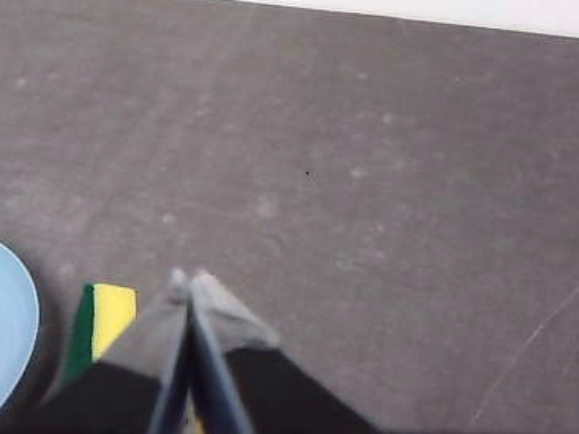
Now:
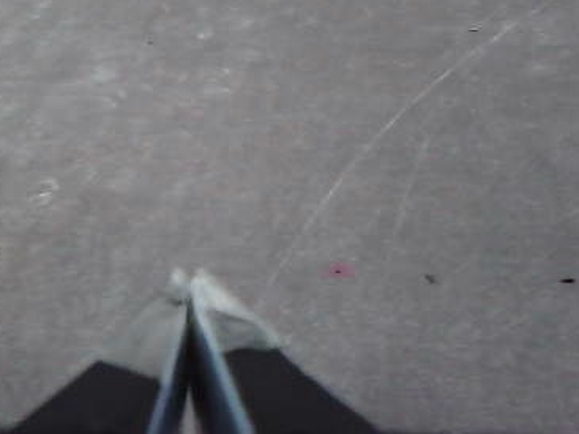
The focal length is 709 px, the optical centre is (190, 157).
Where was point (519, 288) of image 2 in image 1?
out of view
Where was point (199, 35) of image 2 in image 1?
[353, 172]
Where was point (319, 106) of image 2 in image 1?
[468, 297]
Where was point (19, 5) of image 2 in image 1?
[183, 94]
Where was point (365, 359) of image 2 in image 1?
out of view
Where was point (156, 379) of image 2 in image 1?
on the gripper
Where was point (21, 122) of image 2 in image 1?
[196, 256]
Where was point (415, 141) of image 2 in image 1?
[556, 363]
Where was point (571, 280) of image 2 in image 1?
out of view
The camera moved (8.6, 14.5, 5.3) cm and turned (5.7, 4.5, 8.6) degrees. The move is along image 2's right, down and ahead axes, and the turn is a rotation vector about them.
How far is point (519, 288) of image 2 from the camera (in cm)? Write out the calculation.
Same point in image 1: out of view, so can't triangulate
Depth by eye ≈ 29.0 cm
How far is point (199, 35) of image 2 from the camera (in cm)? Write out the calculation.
Same point in image 1: (353, 172)
Lens distortion: small
With the camera's turn undone = (353, 172) rotated by (-5.7, -4.5, -8.6) degrees = (302, 222)
Parallax in y = 222 − 35 = 187 px
Pixels from centre = 222 − 157 = 65 px
Depth = (focal length × move down − pixels from centre × move ahead) / parallax = (709 × 14.5 − 65 × 5.3) / 187 = (10280.5 − 344.5) / 187 = 9936 / 187 = 53.1 cm
